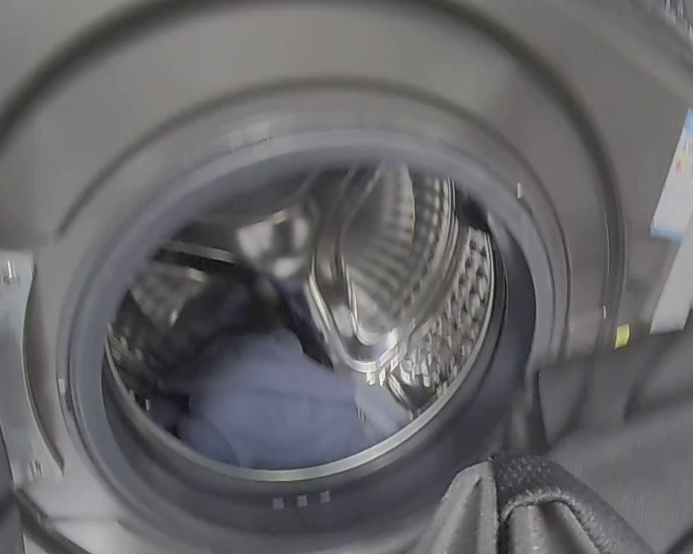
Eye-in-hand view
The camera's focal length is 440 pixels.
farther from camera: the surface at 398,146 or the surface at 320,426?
The surface at 320,426
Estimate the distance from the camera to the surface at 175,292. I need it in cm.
53.9 centimeters
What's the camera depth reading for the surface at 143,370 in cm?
52.4 centimeters
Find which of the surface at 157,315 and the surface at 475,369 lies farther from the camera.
The surface at 157,315
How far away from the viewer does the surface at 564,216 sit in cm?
28.1 centimeters
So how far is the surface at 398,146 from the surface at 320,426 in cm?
33.4 centimeters
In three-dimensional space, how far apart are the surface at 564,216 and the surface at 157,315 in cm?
47.2 centimeters
